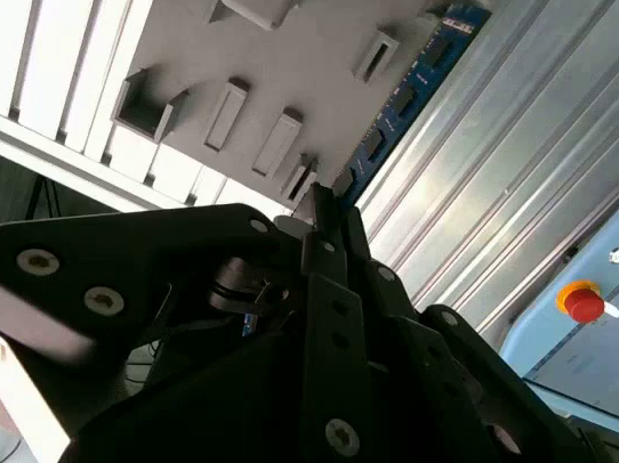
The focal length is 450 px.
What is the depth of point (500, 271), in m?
0.345
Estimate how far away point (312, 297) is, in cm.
9.4
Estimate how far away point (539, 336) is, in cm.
36.0
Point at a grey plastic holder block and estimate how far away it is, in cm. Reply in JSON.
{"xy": [233, 97], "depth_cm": 27.6}
